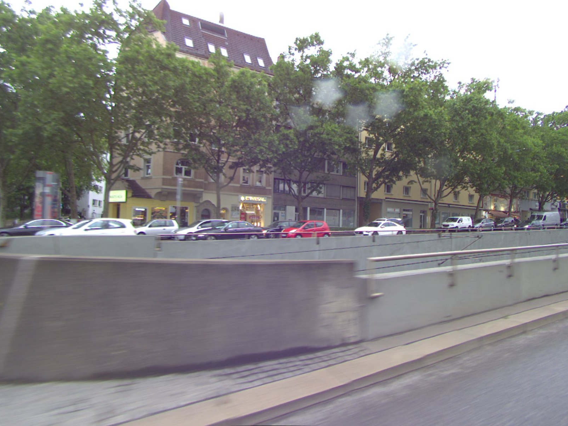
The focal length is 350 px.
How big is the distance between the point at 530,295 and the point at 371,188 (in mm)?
34584

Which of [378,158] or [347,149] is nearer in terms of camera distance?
[347,149]

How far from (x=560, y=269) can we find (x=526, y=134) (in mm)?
55828

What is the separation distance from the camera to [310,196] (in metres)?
43.1

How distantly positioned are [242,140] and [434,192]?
38816 millimetres

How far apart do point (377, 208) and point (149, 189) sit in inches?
1209

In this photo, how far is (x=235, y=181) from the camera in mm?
38051

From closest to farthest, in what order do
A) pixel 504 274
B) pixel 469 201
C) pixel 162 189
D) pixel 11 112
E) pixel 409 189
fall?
1. pixel 504 274
2. pixel 11 112
3. pixel 162 189
4. pixel 409 189
5. pixel 469 201

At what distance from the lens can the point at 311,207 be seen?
154 feet

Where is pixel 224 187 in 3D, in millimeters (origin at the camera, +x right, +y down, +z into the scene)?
(-6410, -2585, 37384)

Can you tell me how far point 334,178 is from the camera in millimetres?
45134

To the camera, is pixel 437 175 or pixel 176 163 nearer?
pixel 176 163

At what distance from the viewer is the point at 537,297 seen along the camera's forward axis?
20.0 ft

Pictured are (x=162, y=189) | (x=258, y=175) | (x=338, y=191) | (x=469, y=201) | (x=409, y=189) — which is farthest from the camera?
(x=469, y=201)

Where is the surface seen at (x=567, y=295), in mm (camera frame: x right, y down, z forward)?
(4991, 1397, 6299)

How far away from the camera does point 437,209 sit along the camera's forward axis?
182 ft

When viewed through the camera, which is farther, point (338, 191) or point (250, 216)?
point (338, 191)

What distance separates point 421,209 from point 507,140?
14.1 m

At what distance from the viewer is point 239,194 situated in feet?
125

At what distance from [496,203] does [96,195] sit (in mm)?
75329

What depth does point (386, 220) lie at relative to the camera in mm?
28462

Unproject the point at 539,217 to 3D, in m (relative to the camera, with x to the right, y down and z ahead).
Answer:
(38.40, 0.69, 53.74)

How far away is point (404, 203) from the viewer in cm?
5161
